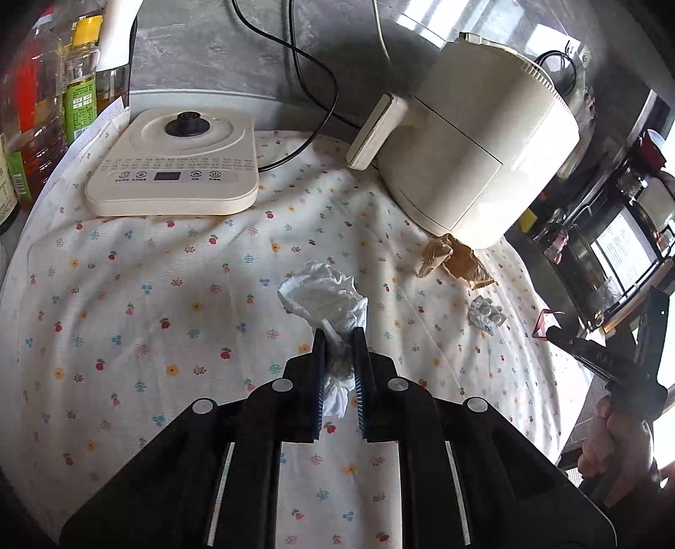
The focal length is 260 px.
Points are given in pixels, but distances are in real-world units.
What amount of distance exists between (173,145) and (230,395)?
0.245 m

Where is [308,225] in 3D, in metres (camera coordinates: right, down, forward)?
(-0.028, -0.043, 0.246)

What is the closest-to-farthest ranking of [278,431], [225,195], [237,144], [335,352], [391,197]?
[278,431] < [335,352] < [225,195] < [237,144] < [391,197]

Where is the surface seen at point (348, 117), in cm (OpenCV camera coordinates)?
(1.9, -26.2, 39.0)

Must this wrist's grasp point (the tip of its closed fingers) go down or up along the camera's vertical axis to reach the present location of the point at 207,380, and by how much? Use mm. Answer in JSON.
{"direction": "down", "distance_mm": 31}

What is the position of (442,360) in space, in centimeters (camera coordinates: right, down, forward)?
(9.3, 7.9, 20.6)

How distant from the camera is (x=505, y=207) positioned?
279mm

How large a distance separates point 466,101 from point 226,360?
325 millimetres

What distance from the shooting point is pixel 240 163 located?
0.226m

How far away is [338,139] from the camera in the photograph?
38.3 cm

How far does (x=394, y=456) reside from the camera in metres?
0.134

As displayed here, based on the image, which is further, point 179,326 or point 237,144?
point 237,144

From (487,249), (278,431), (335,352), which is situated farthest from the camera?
(487,249)

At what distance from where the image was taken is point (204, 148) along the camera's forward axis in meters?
0.223

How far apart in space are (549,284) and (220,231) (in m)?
0.788

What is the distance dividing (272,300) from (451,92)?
29.0cm

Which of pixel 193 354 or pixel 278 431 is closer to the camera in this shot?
pixel 278 431

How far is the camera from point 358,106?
1.242 feet

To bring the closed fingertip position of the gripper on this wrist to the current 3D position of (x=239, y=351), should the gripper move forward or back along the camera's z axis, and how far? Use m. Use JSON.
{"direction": "forward", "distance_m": 0.020}

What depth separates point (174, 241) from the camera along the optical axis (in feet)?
0.558

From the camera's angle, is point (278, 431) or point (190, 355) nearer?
point (278, 431)

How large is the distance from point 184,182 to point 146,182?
37mm

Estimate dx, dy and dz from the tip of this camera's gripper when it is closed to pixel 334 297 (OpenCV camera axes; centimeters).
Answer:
(-0.1, -2.0, 1.3)

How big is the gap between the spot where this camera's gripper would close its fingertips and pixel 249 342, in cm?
6.4

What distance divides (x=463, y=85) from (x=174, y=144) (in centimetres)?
32.1

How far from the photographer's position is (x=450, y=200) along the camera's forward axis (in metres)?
0.274

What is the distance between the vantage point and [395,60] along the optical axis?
314 mm
